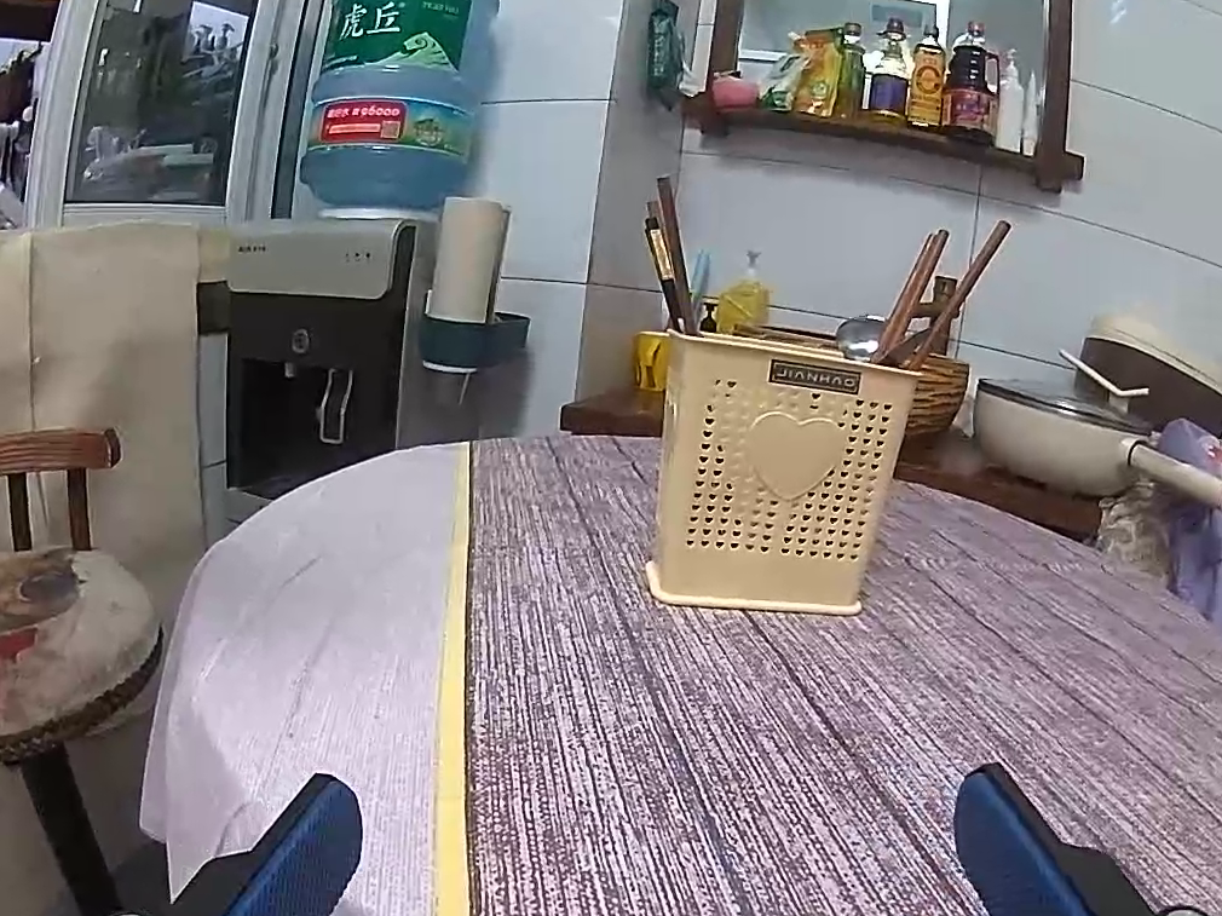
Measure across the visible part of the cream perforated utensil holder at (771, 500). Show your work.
True size ≈ 13.7 cm
Opposite edges: (659, 466), (889, 485)
Size in pixels = √((889 - 659)² + (485 - 466)²) = 231 px
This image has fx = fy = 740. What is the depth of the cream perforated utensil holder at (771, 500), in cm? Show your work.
Distance from the camera = focal length · true size / size in pixels = 740 · 13.7 / 231 = 43.9 cm
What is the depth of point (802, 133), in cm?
125.1
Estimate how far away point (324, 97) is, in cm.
81.9
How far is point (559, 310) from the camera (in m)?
1.089
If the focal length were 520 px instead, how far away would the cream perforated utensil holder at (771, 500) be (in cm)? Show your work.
Distance from the camera = focal length · true size / size in pixels = 520 · 13.7 / 231 = 30.8 cm
